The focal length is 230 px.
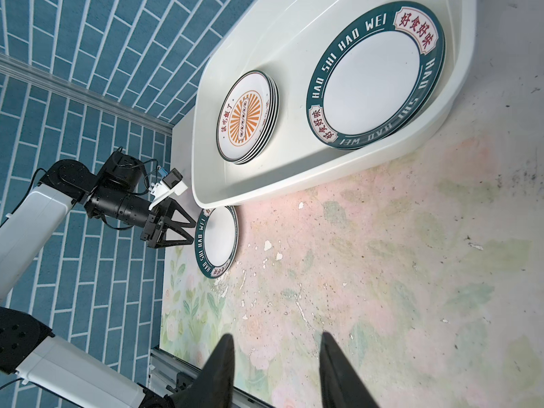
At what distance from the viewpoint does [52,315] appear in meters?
0.58

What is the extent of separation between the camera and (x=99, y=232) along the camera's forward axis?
68.3 cm

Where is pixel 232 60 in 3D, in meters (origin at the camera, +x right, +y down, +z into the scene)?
(-0.085, -0.290, 0.508)

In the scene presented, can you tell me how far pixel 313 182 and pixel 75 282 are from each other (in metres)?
0.71

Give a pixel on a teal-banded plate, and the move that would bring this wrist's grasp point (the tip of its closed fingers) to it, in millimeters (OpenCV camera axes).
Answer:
[371,78], offset (139, -216, 231)

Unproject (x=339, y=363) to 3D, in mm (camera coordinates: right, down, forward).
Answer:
(22, 49, 73)

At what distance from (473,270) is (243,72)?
0.52 metres

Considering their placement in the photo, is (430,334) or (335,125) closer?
(430,334)

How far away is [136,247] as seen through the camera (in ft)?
2.45

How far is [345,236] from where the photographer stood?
12.89 inches

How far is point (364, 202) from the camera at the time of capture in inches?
12.43

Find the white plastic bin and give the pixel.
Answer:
(293,187)

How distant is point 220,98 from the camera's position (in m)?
0.54

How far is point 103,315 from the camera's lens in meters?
0.65

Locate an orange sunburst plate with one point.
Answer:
(247, 117)

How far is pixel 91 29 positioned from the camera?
1.790 feet

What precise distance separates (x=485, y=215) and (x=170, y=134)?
3.068ft

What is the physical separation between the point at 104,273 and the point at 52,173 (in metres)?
0.39

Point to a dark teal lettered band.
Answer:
(200,238)

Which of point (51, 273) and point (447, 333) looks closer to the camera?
point (447, 333)

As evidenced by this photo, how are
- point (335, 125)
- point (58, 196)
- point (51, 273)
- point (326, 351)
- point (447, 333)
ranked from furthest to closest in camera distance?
point (51, 273)
point (58, 196)
point (335, 125)
point (447, 333)
point (326, 351)
